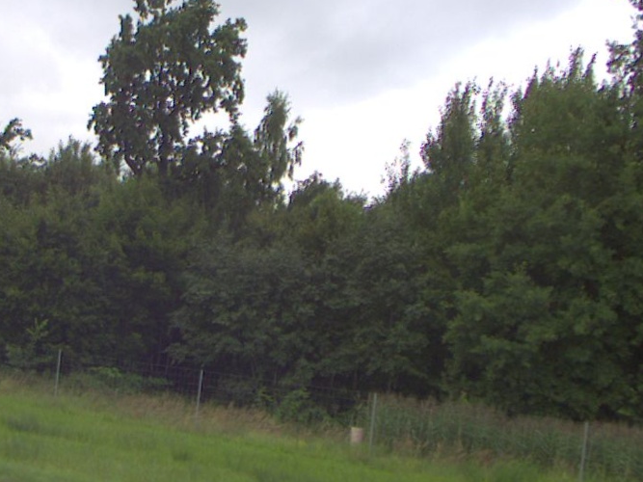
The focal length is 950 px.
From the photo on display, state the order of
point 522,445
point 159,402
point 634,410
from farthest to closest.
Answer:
1. point 159,402
2. point 634,410
3. point 522,445

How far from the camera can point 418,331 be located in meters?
38.0

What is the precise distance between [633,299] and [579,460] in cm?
710

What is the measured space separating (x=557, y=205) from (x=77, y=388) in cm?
1770

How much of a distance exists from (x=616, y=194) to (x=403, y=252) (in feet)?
24.1

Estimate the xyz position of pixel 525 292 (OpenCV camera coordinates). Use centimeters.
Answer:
(624, 164, 3246)

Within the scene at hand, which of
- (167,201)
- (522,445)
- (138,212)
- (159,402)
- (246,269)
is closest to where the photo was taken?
(522,445)

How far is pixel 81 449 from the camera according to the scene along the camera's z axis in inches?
696

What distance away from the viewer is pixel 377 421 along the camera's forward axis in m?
25.1

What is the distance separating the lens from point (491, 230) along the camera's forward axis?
120 feet

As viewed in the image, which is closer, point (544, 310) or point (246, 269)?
point (544, 310)

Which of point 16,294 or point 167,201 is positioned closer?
point 16,294

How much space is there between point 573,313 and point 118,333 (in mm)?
18311

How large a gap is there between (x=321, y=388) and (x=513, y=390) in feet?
32.0

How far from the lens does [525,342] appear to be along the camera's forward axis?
34.3 meters

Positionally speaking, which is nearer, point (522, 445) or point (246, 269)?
point (522, 445)

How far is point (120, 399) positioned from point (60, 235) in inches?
381

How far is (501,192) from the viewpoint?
39.0m

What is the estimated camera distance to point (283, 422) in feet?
110

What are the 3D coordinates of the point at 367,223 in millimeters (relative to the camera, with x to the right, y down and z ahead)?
(1666, -637, 39442)

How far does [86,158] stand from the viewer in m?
66.9

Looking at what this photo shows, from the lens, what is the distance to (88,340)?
37480 mm

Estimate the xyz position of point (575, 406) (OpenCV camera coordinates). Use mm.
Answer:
(7873, 5162, 32755)
